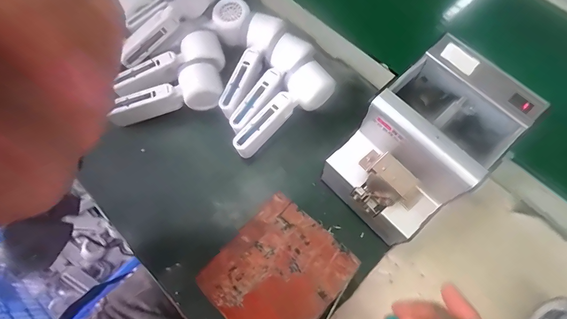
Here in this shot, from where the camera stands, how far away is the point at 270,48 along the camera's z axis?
456 mm

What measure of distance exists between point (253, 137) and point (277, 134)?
9.2cm

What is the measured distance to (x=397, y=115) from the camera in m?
0.36

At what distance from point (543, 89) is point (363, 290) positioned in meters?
0.68

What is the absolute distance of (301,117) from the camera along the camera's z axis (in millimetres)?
505

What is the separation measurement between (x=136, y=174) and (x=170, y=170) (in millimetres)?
47

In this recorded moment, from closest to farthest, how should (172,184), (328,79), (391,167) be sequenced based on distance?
(391,167)
(328,79)
(172,184)

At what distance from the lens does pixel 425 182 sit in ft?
1.24

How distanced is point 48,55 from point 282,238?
1.012ft

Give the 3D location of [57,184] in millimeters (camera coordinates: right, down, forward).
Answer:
(-94, 10, 134)

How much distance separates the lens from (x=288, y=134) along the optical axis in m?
0.51

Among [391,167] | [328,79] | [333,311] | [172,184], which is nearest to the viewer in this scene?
[391,167]

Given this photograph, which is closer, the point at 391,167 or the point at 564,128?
the point at 391,167

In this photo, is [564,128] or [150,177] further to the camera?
[564,128]

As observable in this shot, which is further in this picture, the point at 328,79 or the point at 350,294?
the point at 328,79

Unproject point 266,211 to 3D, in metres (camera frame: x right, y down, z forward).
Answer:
(-0.021, 0.062, 0.383)

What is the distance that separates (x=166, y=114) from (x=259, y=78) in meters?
0.15

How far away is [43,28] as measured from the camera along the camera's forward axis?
0.09 meters

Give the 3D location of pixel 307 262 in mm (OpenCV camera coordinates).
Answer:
(28, 117, 365)

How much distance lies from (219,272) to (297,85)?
0.842 feet

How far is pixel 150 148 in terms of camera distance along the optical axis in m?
0.46

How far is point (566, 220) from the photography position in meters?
0.40

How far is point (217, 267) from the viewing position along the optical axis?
1.192 ft
